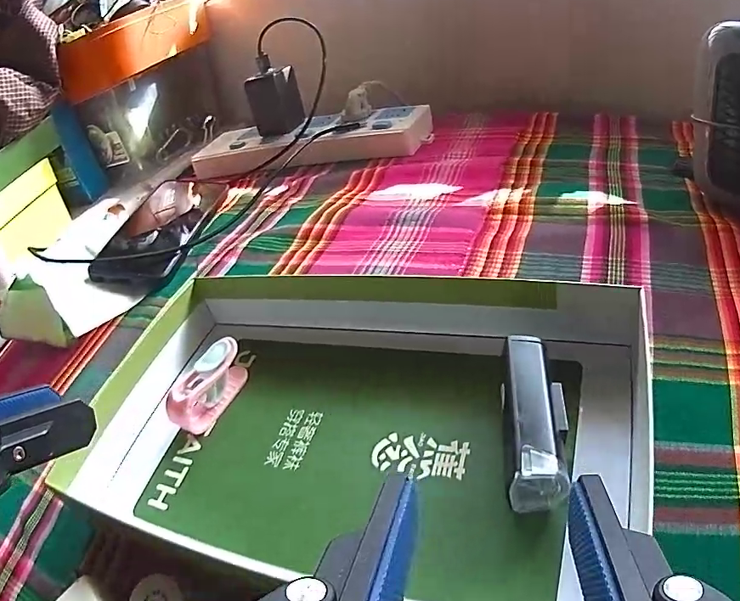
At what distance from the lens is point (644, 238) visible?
0.936 feet

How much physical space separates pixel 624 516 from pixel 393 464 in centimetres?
9.1

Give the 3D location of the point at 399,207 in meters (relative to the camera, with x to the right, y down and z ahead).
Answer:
(0.020, -0.067, 0.375)

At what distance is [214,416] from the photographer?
24.6 cm

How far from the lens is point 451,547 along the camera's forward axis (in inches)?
6.56

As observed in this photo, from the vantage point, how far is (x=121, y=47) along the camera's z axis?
522 mm

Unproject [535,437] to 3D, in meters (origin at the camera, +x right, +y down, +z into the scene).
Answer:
(0.054, 0.046, 0.163)

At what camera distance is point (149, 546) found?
18.0 cm

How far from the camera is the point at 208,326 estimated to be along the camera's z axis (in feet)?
1.001

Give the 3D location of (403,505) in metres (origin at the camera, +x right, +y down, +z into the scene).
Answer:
(0.006, 0.042, 0.102)

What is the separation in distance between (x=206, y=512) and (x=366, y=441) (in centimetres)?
7.7

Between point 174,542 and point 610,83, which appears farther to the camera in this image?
point 610,83

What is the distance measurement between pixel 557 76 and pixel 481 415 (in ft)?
1.393

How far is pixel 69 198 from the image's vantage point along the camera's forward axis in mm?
611

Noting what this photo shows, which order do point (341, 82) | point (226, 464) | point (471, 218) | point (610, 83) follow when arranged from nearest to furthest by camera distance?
point (226, 464), point (471, 218), point (610, 83), point (341, 82)

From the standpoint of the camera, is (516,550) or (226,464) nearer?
(516,550)

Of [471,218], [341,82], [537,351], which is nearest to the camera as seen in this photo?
[537,351]

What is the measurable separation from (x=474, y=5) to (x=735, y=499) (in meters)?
0.521

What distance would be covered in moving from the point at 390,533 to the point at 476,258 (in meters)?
0.229

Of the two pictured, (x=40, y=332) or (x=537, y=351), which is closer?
(x=537, y=351)

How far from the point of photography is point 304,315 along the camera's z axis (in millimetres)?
278

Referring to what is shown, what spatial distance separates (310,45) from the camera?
23.79 inches

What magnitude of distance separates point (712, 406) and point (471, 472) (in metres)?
0.107
